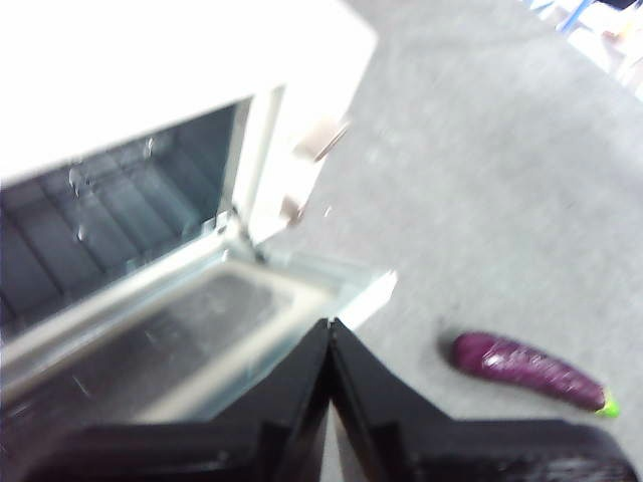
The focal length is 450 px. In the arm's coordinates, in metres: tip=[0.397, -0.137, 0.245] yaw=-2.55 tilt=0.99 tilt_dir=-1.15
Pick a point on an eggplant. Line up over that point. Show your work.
Eggplant: pixel (487, 355)
Spot straight below the gripper: (244, 478)
Error right in the image ≈ 0.191 m
Error up in the image ≈ 0.094 m
Image right, in the arm's axes = (cos(yaw), sin(yaw)) = (cos(-2.55), sin(-2.55)) = (-0.830, -0.558)
Image up, in the arm's axes = (-sin(yaw), cos(yaw)) = (0.558, -0.830)
Move = error right * image right + error up * image up = 0.191 * (-0.830, -0.558) + 0.094 * (0.558, -0.830) = (-0.106, -0.185) m
Target = tip + move = (0.397, -0.137) + (-0.106, -0.185) = (0.291, -0.322) m
Distance to move = sqrt((-0.106)^2 + (-0.185)^2) = 0.213 m
Lined up already (within 0.02 m)? 0.213 >= 0.02, so no
